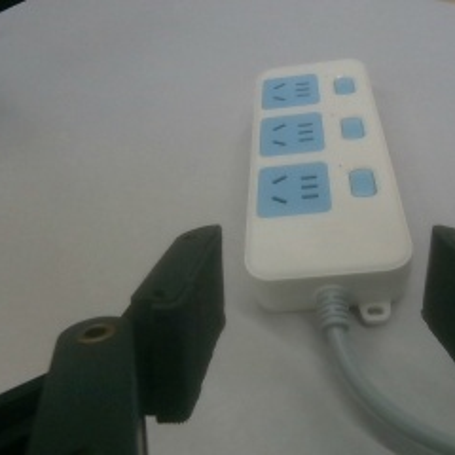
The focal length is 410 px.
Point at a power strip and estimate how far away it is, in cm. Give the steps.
Position in the image: (327, 234)
Opposite edges: (251, 185), (397, 193)
Size in the image = √((397 − 251)² + (193 − 185)²) = 146 px
Real size ≈ 6.9 cm
Depth = focal length × real size / size in the image = 410 × 6.9 / 146 = 19.4 cm
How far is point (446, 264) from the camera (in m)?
0.089
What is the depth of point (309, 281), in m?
0.167
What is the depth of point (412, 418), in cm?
14.3
